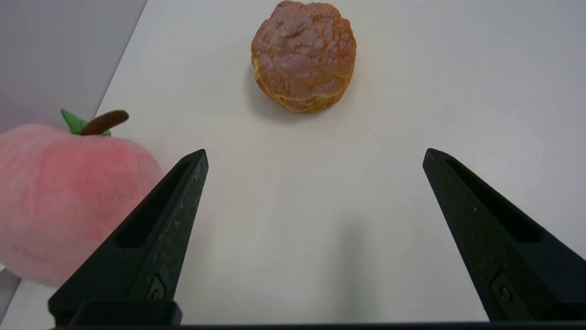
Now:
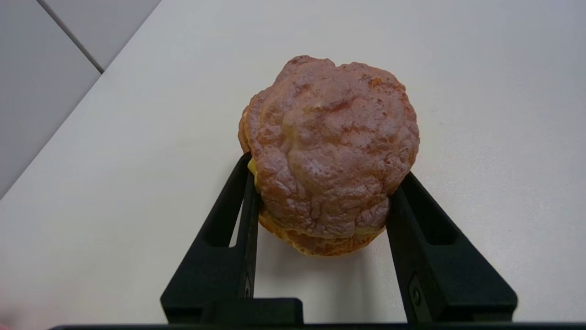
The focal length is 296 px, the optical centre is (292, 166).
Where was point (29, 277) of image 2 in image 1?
[136, 132]
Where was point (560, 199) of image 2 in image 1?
[463, 74]
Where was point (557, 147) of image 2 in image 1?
[474, 38]
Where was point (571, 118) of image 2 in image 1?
[492, 15]
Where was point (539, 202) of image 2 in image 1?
[448, 76]
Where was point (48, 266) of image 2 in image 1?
[145, 126]
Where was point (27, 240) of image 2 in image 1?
[129, 113]
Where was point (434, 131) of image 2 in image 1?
[391, 29]
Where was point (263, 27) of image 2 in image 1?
out of view
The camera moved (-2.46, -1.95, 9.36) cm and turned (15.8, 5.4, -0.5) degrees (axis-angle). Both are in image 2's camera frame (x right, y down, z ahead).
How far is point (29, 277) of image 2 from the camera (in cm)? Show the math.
In image 1: (136, 132)
Lens distortion: small
Corrected for the turn = (136, 132) rotated by (-15.8, -5.4, 0.5) degrees = (97, 213)
Shift in x = 97 - 29 = 68 px
Pixels from centre = 97 - 292 = -195 px
Depth = (focal length × move right - pixels from centre × move ahead) / shift = (296 × (-2.46) - (-195) × 9.36) / 68 = (-728.16 - (-1825.2)) / 68 = 1097.04 / 68 = 16.1 cm
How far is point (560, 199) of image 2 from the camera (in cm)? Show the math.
In image 1: (463, 74)
Lens distortion: small
Corrected for the turn = (463, 74) rotated by (-15.8, -5.4, 0.5) degrees = (422, 162)
Shift in x = 422 - 560 = -138 px
Pixels from centre = 422 - 292 = 130 px
Depth = (focal length × move right - pixels from centre × move ahead) / shift = (296 × (-2.46) - 130 × 9.36) / (-138) = (-728.16 - 1216.8) / (-138) = -1944.96 / (-138) = 14.1 cm
